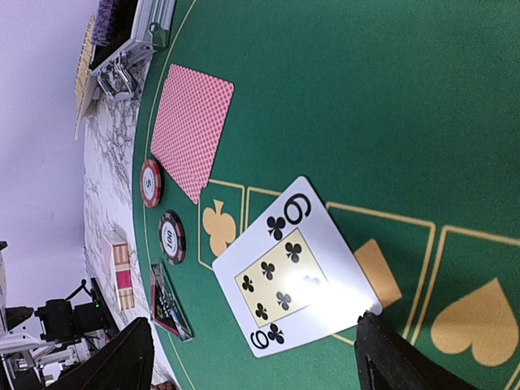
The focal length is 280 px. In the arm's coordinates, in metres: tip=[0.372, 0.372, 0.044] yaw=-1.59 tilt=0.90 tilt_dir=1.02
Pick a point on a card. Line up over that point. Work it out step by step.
Card: at (295, 284)
Spot straight below the gripper: (306, 308)
Offset right in the image ≈ -0.006 m
Offset up in the image ≈ 0.010 m
Image right, in the arm's axes = (cos(yaw), sin(yaw)) = (cos(-1.59), sin(-1.59)) = (-0.019, -1.000)
Image up, in the arm's axes = (-sin(yaw), cos(yaw)) = (1.000, -0.019)
Move = offset right × image right + offset up × image up = -0.006 × (-0.019, -1.000) + 0.010 × (1.000, -0.019) = (0.010, 0.006) m
Target = tip + move = (0.372, 0.372) + (0.010, 0.006) = (0.382, 0.378) m
Length of the move = √(0.010² + 0.006²) = 0.012 m
Lined up to begin with (within 0.02 m)? 0.012 < 0.02, so yes
